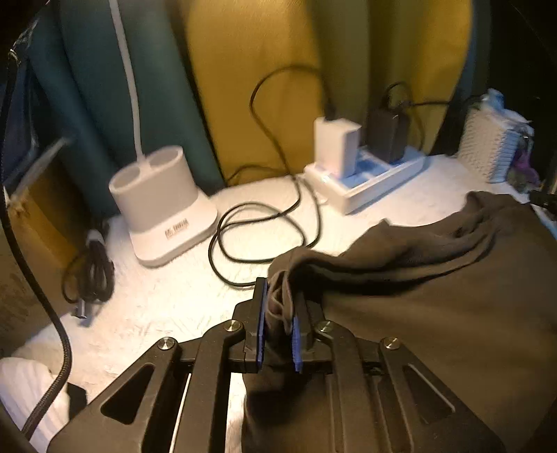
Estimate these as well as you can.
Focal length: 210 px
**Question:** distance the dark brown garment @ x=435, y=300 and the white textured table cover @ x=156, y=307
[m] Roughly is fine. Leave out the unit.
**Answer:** 0.22

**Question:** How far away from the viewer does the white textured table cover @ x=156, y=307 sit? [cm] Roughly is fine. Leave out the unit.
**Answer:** 15

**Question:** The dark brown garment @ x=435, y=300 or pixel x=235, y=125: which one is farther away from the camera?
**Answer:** pixel x=235, y=125

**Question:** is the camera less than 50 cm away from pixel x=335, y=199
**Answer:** Yes.

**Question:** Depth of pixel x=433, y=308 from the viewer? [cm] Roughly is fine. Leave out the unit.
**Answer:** 12

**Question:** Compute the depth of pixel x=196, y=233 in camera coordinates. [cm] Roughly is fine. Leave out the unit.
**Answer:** 19

